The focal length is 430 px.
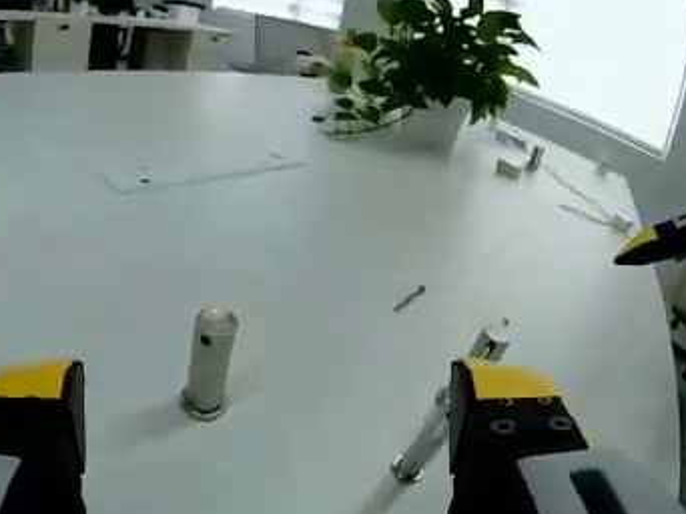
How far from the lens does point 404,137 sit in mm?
915

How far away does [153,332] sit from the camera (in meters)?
0.248

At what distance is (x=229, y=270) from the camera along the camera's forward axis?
0.331 m

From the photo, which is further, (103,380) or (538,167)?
(538,167)

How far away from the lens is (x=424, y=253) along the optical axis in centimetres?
45.4

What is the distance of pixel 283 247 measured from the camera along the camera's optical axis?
0.386 m

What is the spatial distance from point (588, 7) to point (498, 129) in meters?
1.374

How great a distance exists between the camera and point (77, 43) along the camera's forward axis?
6.627 feet

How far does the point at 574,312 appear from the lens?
0.432 metres

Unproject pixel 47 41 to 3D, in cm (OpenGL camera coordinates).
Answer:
(-178.0, 127.8, -188.1)

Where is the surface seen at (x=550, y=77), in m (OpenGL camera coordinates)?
(1.247, 0.950, -2.098)

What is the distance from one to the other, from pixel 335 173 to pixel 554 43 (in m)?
2.171

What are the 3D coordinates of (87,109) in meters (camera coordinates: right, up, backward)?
(-0.400, 0.225, -0.554)

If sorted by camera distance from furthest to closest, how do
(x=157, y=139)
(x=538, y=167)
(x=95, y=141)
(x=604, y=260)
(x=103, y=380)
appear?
(x=538, y=167), (x=604, y=260), (x=157, y=139), (x=95, y=141), (x=103, y=380)

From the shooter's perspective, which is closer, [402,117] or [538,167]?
[402,117]

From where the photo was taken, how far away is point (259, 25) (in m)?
1.479

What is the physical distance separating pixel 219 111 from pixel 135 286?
542mm

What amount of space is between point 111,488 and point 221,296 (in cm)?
17.0

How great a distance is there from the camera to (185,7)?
299.2 centimetres

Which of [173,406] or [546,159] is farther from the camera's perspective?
[546,159]

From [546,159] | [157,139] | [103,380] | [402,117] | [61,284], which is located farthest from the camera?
[546,159]

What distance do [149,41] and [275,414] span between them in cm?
374.2

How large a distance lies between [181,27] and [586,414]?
326.7cm
